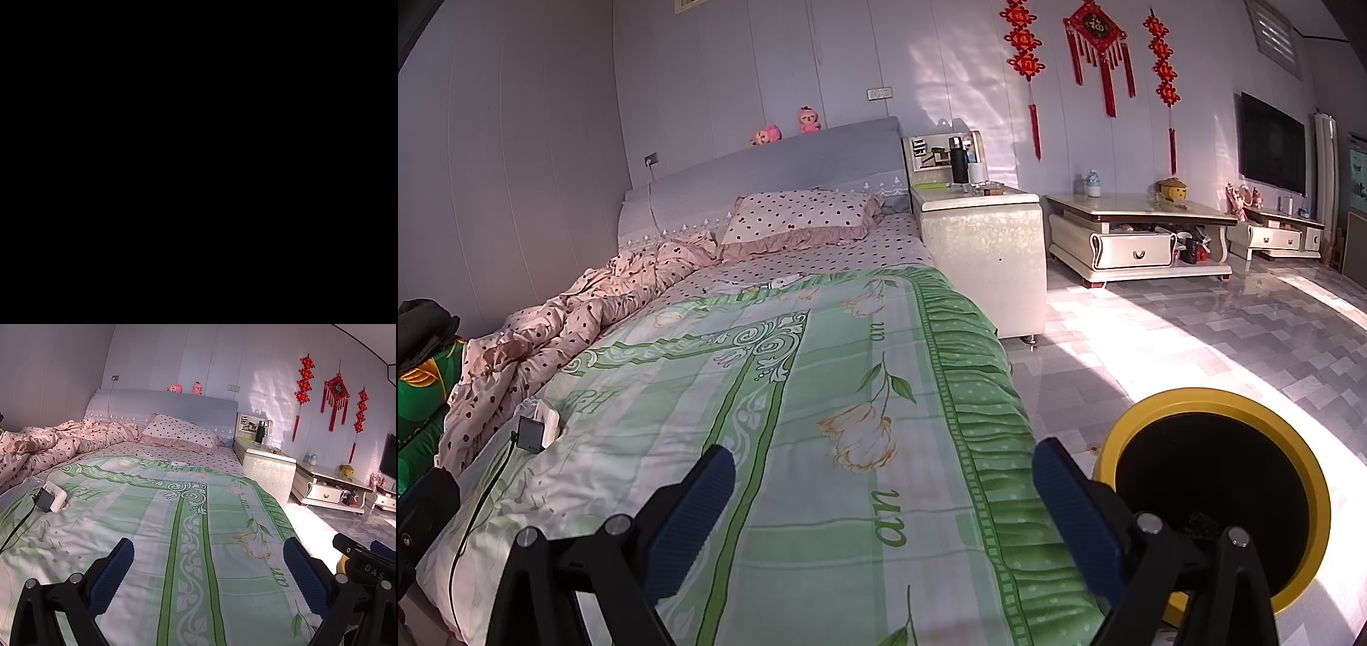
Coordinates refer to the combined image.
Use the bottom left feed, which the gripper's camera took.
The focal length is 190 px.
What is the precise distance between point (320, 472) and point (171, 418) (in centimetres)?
192.4

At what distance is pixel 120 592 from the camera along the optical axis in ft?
0.872

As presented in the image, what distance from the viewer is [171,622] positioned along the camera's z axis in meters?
0.228

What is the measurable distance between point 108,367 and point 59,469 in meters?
2.345

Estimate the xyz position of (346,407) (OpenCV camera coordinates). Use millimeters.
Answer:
(2351, -1252, 2075)

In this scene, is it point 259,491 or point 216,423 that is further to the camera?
point 216,423

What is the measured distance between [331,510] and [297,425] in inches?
50.86

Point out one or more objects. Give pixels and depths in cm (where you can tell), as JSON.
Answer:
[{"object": "matching pillow", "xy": [181, 434], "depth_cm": 176.4}, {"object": "green flowered bedspread", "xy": [178, 532], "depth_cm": 49.4}, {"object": "crumpled pink dotted quilt", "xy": [42, 450]}, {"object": "white power strip", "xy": [57, 494], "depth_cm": 48.1}]

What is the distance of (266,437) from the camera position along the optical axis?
5.984 ft

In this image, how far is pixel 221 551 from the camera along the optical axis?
1.410ft

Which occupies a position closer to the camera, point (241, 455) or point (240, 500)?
point (240, 500)

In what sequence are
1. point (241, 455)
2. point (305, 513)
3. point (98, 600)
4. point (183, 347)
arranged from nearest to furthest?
1. point (98, 600)
2. point (241, 455)
3. point (305, 513)
4. point (183, 347)

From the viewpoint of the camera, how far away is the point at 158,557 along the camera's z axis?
0.386 meters

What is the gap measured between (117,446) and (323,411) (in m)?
2.760

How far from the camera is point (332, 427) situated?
7.319 feet

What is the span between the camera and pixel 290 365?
6.532 ft

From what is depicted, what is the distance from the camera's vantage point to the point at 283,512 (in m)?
0.661

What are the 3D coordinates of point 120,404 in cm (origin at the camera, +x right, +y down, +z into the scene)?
(-100.7, -101.5, 207.3)
